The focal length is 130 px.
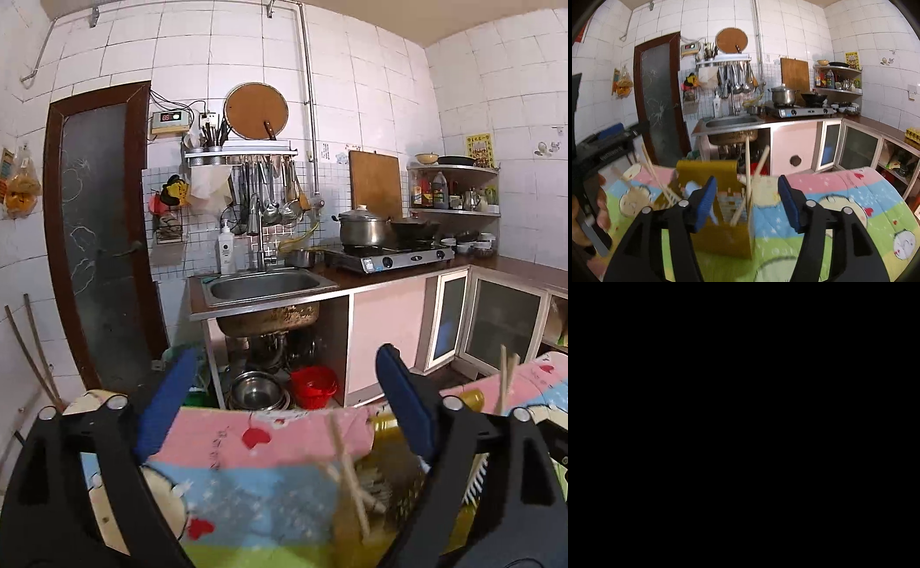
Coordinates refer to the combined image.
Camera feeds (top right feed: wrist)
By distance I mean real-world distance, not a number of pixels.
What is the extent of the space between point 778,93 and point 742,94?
16.41 inches

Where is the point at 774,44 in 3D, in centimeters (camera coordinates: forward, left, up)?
(129.5, -34.2, 120.0)

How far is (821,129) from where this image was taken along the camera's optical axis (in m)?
1.19

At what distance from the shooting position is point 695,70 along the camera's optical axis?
1.22 m

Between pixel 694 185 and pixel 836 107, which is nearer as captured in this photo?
pixel 694 185

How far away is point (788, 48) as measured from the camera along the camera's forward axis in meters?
1.35

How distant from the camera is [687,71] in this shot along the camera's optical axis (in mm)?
1209

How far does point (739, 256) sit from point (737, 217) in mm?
106

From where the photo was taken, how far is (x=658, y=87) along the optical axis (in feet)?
3.92

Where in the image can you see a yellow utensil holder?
[722,208]

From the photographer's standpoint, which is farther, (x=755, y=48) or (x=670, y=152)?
(x=670, y=152)

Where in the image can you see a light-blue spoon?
(692, 187)

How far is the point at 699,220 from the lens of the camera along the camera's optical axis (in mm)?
65

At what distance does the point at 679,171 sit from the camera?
0.657 ft

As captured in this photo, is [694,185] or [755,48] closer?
[694,185]

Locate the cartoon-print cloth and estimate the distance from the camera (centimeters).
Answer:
[837,203], 25.0 centimeters

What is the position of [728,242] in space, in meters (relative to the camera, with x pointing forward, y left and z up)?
(0.149, 0.025, -0.141)

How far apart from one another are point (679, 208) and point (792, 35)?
2013 mm

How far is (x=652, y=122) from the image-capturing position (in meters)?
1.32

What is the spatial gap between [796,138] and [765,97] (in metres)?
0.60
